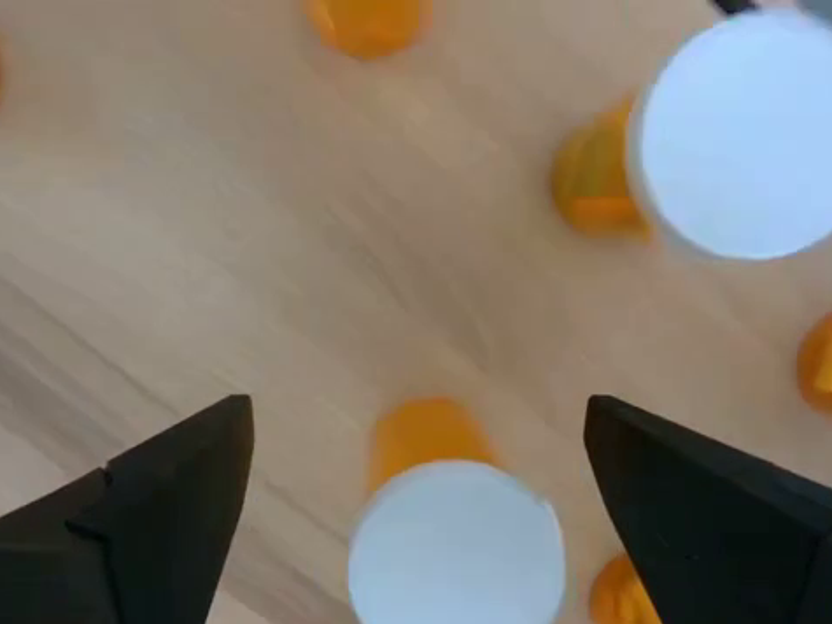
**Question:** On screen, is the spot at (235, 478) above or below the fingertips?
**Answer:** below

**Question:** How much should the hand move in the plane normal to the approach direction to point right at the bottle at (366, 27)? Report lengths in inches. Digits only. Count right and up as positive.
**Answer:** [-0.5, 3.0]

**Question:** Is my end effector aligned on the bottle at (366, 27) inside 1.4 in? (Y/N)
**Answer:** N

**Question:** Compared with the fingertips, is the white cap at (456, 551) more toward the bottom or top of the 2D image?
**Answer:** bottom

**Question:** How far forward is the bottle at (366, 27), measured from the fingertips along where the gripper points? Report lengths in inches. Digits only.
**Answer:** 3.2

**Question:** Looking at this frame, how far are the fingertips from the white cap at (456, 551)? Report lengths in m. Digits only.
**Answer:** 0.030

